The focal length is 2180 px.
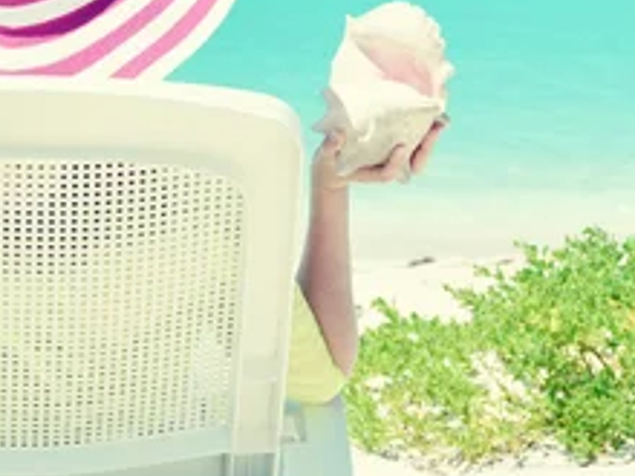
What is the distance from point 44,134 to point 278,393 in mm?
534

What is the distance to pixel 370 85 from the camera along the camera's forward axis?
315cm

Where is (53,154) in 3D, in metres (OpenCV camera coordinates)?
(-0.34, -0.11, 2.86)

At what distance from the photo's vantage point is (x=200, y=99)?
2823 millimetres

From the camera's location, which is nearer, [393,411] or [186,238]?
[186,238]

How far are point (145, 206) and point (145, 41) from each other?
33 cm

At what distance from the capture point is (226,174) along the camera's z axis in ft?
9.59

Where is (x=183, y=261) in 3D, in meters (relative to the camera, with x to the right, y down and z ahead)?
(-0.18, 0.03, 3.00)

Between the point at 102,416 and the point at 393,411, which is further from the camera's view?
the point at 393,411

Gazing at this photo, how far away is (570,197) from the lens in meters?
10.9

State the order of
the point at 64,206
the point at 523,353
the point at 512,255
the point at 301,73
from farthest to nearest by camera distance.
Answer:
1. the point at 301,73
2. the point at 512,255
3. the point at 523,353
4. the point at 64,206

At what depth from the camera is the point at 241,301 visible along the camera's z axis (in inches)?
120

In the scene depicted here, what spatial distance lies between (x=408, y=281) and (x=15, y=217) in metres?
4.71

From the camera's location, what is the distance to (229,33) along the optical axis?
1926cm

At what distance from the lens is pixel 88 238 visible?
2.94 m

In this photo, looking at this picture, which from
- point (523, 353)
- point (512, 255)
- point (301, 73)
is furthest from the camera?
point (301, 73)

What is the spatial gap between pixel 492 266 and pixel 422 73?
16.5ft

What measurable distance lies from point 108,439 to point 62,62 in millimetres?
548

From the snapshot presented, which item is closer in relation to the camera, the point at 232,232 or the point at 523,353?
the point at 232,232

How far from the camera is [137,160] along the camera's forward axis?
9.47 ft

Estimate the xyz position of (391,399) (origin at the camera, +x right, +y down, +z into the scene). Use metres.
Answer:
(0.18, 0.40, 5.38)

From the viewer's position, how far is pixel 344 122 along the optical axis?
10.3 ft

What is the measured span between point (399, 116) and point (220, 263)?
341 mm
